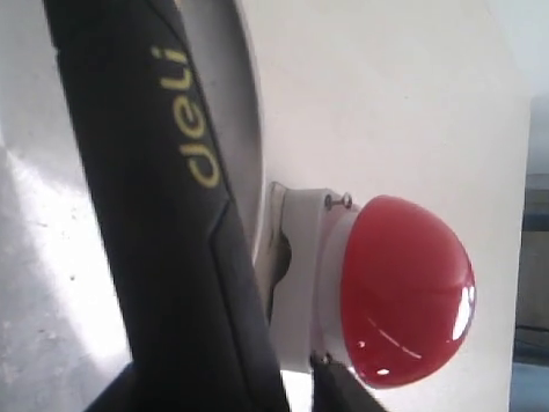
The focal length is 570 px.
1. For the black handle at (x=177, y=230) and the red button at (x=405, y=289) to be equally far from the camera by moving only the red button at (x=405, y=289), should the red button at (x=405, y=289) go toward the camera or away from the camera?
toward the camera
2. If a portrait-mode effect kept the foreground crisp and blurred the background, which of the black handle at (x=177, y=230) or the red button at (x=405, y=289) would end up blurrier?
the red button
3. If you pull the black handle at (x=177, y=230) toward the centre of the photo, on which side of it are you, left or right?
right
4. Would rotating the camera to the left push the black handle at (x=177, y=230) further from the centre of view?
no
